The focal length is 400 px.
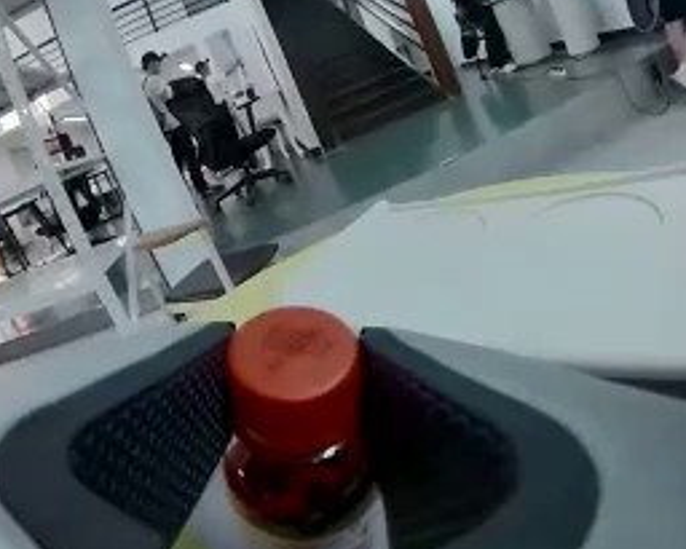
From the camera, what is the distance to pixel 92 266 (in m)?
1.305

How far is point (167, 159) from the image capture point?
1.759m

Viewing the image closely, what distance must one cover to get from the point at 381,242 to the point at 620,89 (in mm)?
2690

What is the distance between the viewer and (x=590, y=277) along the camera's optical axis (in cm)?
16.8

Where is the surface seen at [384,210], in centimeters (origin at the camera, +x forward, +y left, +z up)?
(33.3, -3.4, 5.1)

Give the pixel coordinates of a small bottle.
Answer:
(298,480)

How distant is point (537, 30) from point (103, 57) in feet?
12.495

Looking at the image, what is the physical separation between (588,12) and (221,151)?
333.3 centimetres

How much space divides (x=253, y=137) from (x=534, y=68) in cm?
261.6

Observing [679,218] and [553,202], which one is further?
[553,202]

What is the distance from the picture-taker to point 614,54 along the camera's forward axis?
2418mm

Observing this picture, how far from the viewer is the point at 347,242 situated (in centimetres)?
31.2

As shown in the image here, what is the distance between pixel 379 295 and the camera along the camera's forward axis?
0.235 m

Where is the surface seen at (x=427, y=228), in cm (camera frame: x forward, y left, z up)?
(27.7, -5.7, 2.9)

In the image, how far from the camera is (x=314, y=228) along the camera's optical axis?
6.624 feet

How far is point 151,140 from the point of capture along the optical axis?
5.474ft

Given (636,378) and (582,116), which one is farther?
(582,116)

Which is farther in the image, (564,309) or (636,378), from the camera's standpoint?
(564,309)
